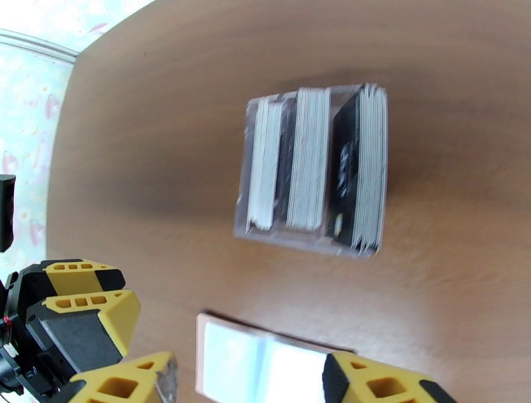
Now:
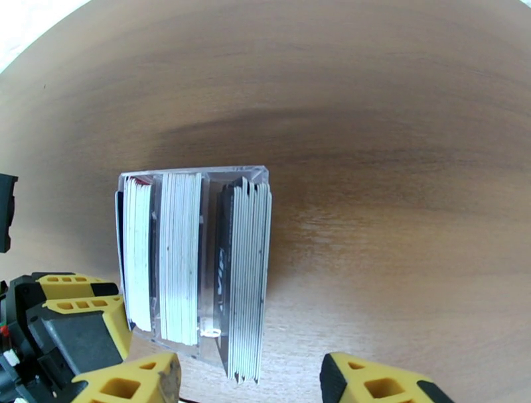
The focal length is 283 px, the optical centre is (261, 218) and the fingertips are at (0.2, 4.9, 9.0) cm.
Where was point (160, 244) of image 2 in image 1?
[294, 141]
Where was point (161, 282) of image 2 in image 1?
[293, 170]
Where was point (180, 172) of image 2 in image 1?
[312, 88]
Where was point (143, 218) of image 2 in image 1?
[274, 127]
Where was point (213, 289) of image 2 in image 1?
[330, 190]
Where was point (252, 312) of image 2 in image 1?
[375, 178]
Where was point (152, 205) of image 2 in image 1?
[282, 120]
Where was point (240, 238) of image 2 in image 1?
[365, 123]
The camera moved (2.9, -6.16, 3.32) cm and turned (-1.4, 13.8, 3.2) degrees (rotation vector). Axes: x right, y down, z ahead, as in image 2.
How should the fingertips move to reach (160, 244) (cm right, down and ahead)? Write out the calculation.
Match in image 1: (294, 141)
Lens distortion: small
With the camera's turn undone = (294, 141) rotated by (1.4, -13.8, -3.2) degrees = (221, 133)
Shift in y = 133 - 244 = -111 px
Pixels from centre = 133 - 218 = -85 px
Depth = (focal length * move down - pixels from centre * move ahead) / shift = (283 * (-6.16) - (-85) * 3.32) / (-111) = (-1743.28 - (-282.2)) / (-111) = -1461.08 / (-111) = 13.2 cm
Right of the camera ~ -5.0 cm
Down from the camera ~ 1.3 cm
Offset = (right, down, depth) - fingertips = (-5.0, 1.3, 13.2) - (0.2, 4.9, 9.0) = (-5.2, -3.6, 4.2) cm
Would the fingertips close on that exact spot? no
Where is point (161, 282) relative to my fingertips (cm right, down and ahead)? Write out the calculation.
Match in image 1: (293, 170)
Lens distortion: small
With the camera's turn undone = (293, 170) rotated by (1.4, -13.8, -3.2) degrees = (222, 163)
Shift in y = 163 - 282 = -119 px
Pixels from centre = 163 - 218 = -55 px
Depth = (focal length * move down - pixels from centre * move ahead) / shift = (283 * (-6.16) - (-55) * 3.32) / (-119) = (-1743.28 - (-182.6)) / (-119) = -1560.68 / (-119) = 13.1 cm
Right of the camera ~ -5.0 cm
Down from the camera ~ 3.2 cm
Offset = (right, down, depth) - fingertips = (-5.0, 3.2, 13.1) - (0.2, 4.9, 9.0) = (-5.2, -1.7, 4.1) cm
Would the fingertips close on that exact spot? no
